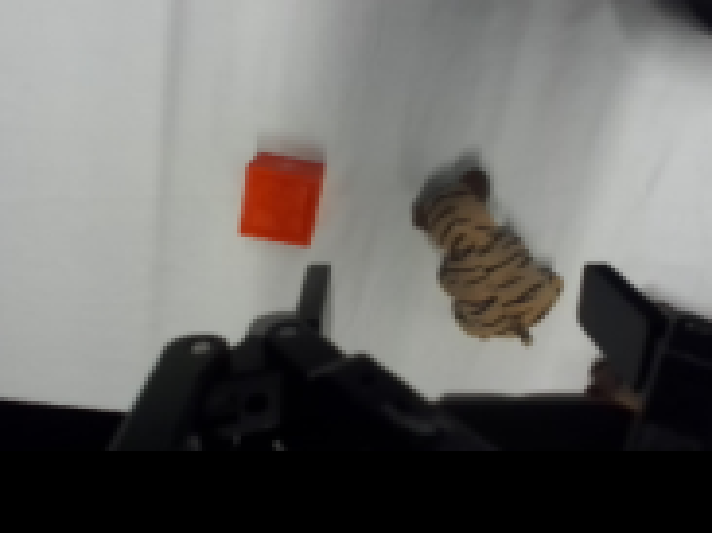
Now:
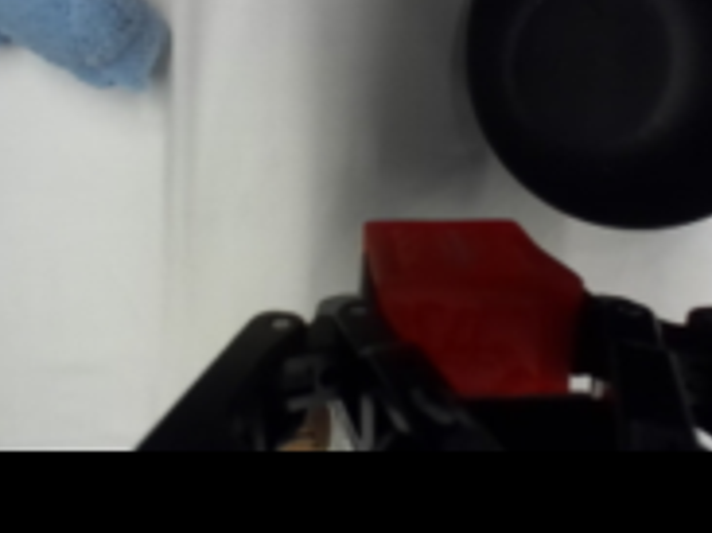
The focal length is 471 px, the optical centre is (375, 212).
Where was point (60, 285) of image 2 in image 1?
[270, 64]
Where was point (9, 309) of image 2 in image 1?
[226, 80]
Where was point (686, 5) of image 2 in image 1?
out of view
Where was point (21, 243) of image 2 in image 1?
[242, 23]
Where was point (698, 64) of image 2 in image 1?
out of view
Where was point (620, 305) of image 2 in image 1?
on the gripper
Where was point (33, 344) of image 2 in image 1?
[241, 112]
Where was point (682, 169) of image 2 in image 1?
out of view
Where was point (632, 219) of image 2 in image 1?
out of view
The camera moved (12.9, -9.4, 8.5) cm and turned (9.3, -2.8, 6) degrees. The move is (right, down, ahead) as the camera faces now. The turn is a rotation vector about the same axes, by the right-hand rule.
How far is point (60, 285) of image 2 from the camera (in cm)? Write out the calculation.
In image 1: (270, 64)
Lens distortion: small
Corrected for the turn = (270, 64) rotated by (-9.3, 2.8, -6) degrees = (287, 155)
Parallax in x = 287 - 60 = 227 px
Pixels from centre = 287 - 375 = -88 px
Depth = (focal length * move right - pixels from centre * move ahead) / parallax = (471 * 12.9 - (-88) * 8.5) / 227 = (6075.9 - (-748)) / 227 = 6823.9 / 227 = 30.1 cm
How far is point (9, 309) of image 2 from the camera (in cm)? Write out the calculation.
In image 1: (226, 80)
Lens distortion: small
Corrected for the turn = (226, 80) rotated by (-9.3, 2.8, -6) degrees = (246, 175)
Parallax in x = 246 - 9 = 237 px
Pixels from centre = 246 - 375 = -129 px
Depth = (focal length * move right - pixels from centre * move ahead) / parallax = (471 * 12.9 - (-129) * 8.5) / 237 = (6075.9 - (-1096.5)) / 237 = 7172.4 / 237 = 30.3 cm
